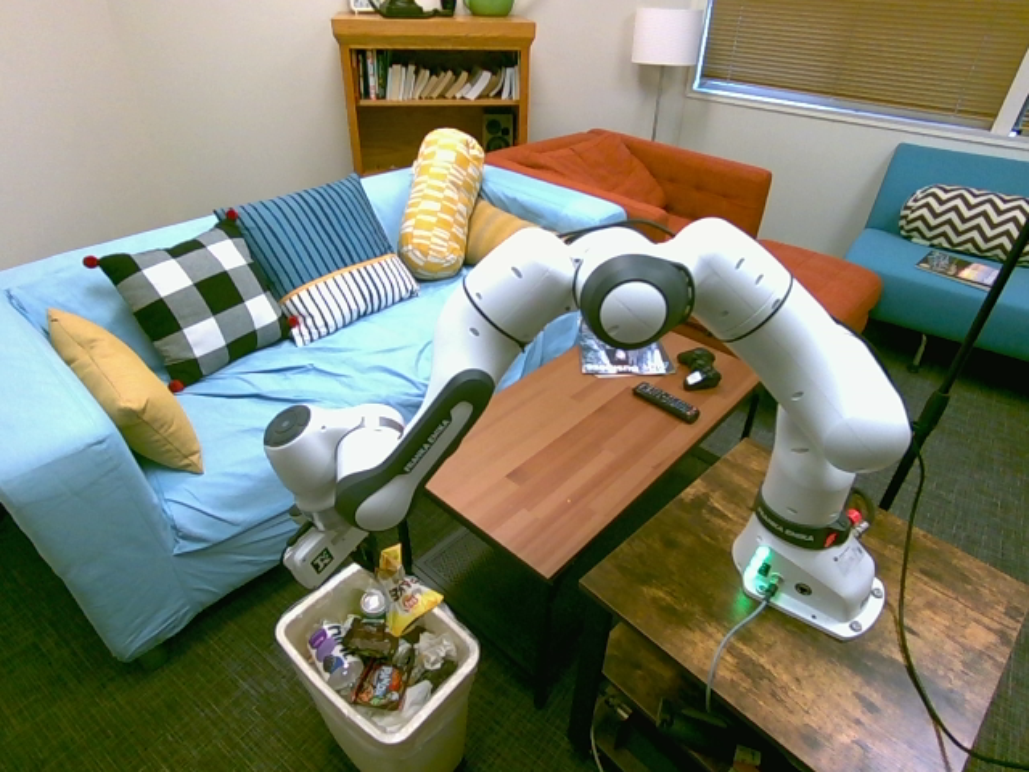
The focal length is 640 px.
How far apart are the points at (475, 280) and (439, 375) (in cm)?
11.6
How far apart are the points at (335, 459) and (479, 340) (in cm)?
26.7
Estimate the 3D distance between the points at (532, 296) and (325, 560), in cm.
49.6
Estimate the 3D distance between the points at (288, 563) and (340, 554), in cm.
7.9
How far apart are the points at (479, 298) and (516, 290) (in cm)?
4.5
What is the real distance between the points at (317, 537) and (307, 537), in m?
0.014
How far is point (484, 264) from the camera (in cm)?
73.8
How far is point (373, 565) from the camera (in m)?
1.016
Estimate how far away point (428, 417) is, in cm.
73.0
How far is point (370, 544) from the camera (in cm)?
99.4
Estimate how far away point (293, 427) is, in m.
0.798
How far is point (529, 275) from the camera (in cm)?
70.3
